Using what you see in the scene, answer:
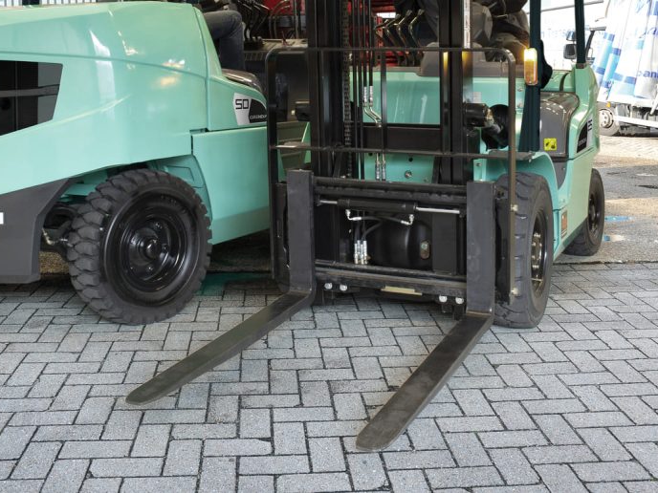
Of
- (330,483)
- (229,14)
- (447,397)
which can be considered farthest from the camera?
(229,14)

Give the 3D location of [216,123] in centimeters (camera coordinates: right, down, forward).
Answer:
(-64, -70, 530)

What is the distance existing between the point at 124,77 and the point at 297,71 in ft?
4.73

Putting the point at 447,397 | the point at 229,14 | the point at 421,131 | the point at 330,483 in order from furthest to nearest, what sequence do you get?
the point at 229,14 > the point at 421,131 > the point at 447,397 > the point at 330,483

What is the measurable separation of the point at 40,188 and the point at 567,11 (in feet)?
44.3

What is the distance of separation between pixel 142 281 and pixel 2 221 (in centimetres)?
80

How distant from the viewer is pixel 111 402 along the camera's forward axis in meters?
3.86

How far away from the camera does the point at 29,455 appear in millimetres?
3349

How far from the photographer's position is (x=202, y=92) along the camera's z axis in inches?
203

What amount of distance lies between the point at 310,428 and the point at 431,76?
7.03 feet

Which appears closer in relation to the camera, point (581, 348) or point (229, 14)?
point (581, 348)

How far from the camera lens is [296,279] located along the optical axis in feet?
16.5

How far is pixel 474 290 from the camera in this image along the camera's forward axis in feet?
15.0

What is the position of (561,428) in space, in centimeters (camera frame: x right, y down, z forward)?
(88, 69, 359)

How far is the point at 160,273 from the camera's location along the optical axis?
5.10m

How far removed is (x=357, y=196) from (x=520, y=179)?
32.2 inches

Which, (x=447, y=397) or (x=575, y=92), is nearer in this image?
(x=447, y=397)

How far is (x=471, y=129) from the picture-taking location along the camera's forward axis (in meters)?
4.69

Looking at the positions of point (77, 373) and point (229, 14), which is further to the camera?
point (229, 14)

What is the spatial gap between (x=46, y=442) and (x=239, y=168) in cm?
245

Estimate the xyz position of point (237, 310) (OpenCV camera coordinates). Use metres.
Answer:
(-0.51, 0.36, 5.23)

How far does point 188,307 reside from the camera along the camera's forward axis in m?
5.29

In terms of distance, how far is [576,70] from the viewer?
5.96m
